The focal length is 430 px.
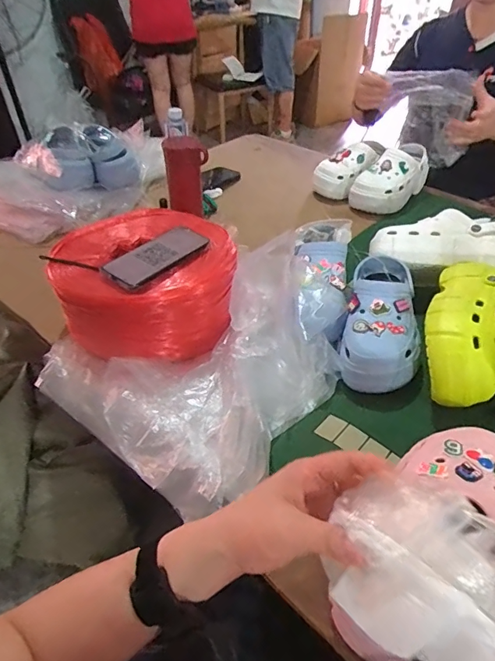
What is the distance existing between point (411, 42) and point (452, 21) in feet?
0.36

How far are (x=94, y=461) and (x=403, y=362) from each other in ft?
2.65

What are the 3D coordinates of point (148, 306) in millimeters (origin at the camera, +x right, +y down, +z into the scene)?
(-138, -34, 601)

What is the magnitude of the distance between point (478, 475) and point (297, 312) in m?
0.31

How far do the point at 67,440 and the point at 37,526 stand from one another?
0.670 ft

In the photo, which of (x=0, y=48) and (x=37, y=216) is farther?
(x=0, y=48)

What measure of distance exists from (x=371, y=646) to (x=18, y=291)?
987mm

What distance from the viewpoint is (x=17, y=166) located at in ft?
3.37

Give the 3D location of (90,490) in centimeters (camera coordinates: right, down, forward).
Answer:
(-38.2, 38.9, 105.6)

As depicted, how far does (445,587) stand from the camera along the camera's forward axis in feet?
0.81

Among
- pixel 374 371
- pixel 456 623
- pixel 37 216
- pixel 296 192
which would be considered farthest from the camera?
pixel 296 192

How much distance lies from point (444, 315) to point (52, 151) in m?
0.84

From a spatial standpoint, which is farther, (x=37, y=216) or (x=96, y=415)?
(x=37, y=216)

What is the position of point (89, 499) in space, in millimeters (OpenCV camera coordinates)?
(-383, 412, 1055)

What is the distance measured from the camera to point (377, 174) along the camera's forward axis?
1.03 meters

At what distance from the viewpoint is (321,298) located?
641 mm

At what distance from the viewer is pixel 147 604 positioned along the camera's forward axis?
1.126ft

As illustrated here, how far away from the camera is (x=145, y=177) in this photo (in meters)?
1.09

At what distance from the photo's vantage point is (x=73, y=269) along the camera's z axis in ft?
2.18

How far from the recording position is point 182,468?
0.53m

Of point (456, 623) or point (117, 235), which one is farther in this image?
point (117, 235)

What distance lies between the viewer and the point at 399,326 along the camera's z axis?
1.999 ft

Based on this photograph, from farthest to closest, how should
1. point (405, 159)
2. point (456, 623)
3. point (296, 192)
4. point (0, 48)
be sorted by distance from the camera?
point (0, 48)
point (296, 192)
point (405, 159)
point (456, 623)
